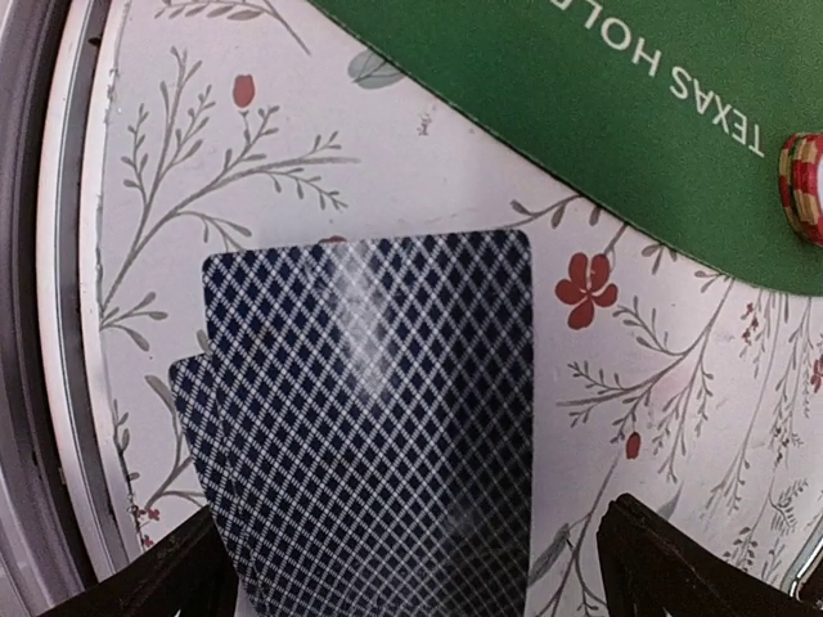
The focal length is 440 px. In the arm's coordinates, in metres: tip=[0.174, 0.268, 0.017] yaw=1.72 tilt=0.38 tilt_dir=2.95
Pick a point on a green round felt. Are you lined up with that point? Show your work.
Green round felt: pixel (661, 151)
Where the gripper would land: (414, 509)
Gap right in the picture ~ 0.069 m
Gap up in the picture ~ 0.091 m
Picture right, in the arm's axes = (cos(yaw), sin(yaw)) = (cos(1.72), sin(1.72)) = (-0.149, 0.989)
Picture up, in the arm's axes = (-sin(yaw), cos(yaw)) = (-0.989, -0.149)
Move = gap right * picture right + gap up * picture up = 0.069 * (-0.149, 0.989) + 0.091 * (-0.989, -0.149) = (-0.100, 0.055) m
Target = tip + move = (0.174, 0.268) + (-0.100, 0.055) = (0.074, 0.323) m
Length of the move = sqrt((-0.100)**2 + 0.055**2) = 0.114 m
Lined up (within 0.02 m)? 0.114 >= 0.02, so no
